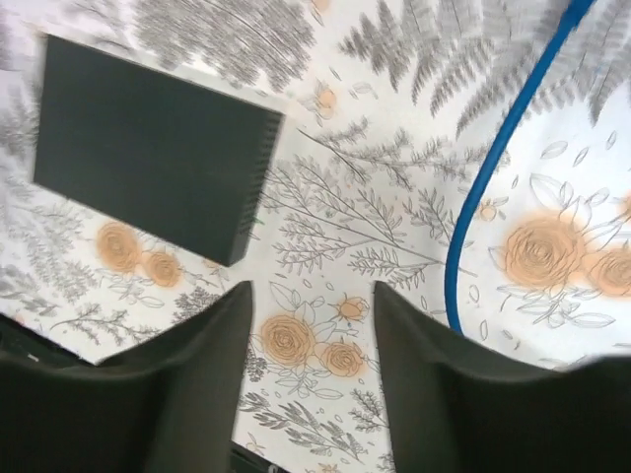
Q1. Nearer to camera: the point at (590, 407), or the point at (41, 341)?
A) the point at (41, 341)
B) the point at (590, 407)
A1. B) the point at (590, 407)

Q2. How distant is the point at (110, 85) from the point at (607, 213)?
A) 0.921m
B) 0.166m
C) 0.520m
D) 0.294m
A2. D) 0.294m

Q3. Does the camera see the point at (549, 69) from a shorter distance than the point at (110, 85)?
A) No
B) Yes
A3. B) Yes

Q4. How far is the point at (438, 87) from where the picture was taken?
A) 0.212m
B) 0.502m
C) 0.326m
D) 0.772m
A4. A) 0.212m

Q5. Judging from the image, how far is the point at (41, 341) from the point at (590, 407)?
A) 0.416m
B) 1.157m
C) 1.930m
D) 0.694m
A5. A) 0.416m

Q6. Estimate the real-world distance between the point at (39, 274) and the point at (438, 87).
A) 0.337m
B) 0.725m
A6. A) 0.337m

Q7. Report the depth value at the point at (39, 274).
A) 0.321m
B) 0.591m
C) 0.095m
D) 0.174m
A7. A) 0.321m

